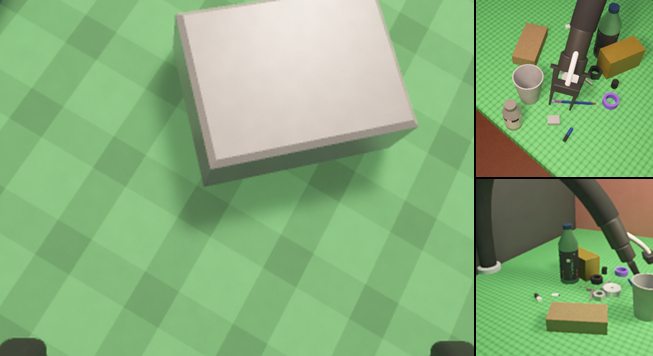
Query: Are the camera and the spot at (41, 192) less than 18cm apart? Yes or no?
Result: Yes
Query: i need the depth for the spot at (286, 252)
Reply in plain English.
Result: The z-distance from the camera to the spot at (286, 252) is 10.8cm.
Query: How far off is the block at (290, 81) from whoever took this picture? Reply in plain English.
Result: In camera coordinates, the block at (290, 81) has a depth of 9.8cm.
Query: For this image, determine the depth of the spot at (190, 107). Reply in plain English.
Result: Looking through the camera, the spot at (190, 107) is about 10.5cm away.
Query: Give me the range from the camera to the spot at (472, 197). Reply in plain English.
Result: From the viewpoint of this photo, the spot at (472, 197) is 11.4cm away.
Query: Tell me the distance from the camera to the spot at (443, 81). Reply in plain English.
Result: The distance from the camera to the spot at (443, 81) is 11.8cm.
